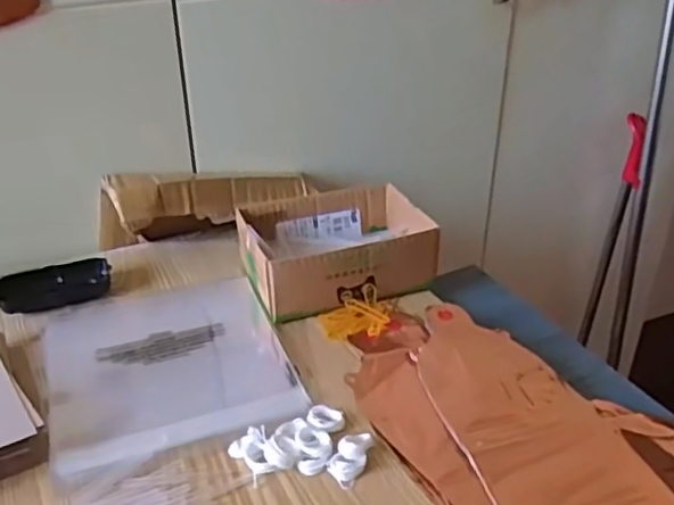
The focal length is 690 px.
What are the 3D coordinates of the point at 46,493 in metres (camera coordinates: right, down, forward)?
(-0.212, 0.175, 0.503)

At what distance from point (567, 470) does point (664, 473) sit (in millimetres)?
86

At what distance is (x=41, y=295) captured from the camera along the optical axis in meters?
0.698

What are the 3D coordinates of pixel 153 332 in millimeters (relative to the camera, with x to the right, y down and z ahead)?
(-181, 79, 679)

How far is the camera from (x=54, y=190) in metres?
0.769

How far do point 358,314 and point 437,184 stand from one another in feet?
1.492

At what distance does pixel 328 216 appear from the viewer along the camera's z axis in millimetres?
782

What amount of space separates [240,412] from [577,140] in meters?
0.904

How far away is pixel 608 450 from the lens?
0.524m

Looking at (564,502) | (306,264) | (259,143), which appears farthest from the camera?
(259,143)

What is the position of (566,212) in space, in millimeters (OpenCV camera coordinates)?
(429, -76, 1291)

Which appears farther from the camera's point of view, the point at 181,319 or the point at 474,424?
the point at 181,319

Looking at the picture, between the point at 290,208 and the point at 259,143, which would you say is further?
the point at 259,143

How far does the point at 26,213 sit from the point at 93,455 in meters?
0.344

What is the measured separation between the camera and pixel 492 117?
1030 mm

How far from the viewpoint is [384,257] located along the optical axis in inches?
27.00

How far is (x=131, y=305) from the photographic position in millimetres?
715

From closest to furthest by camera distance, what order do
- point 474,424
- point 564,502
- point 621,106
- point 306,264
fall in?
point 564,502 < point 474,424 < point 306,264 < point 621,106

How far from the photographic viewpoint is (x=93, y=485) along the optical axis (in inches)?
19.88

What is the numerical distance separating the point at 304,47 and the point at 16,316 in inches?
17.78

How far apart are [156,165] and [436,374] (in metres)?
0.422

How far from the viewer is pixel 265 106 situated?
85.8 cm

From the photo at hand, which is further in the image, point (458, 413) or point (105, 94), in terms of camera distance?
point (105, 94)
